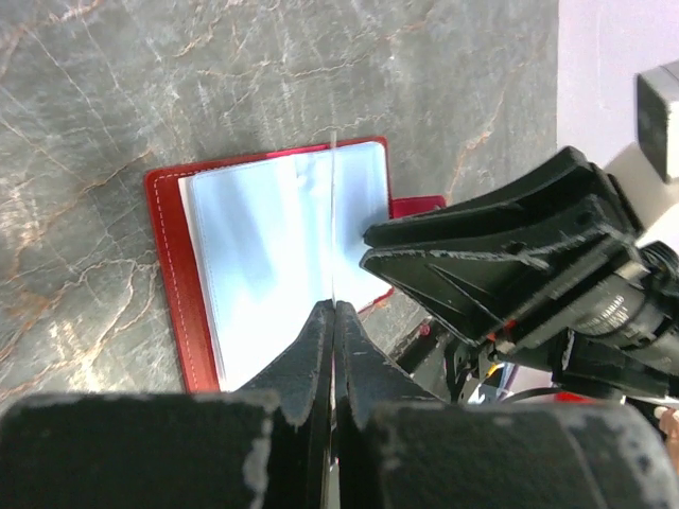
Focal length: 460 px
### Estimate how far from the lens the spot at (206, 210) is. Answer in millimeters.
190 mm

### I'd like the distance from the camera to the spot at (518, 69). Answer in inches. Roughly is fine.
18 in

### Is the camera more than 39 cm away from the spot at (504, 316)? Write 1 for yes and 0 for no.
0

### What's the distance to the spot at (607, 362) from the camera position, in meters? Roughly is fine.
0.37 m

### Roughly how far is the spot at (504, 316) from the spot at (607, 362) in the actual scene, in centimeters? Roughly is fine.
19 cm

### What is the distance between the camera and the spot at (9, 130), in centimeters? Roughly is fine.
14 cm

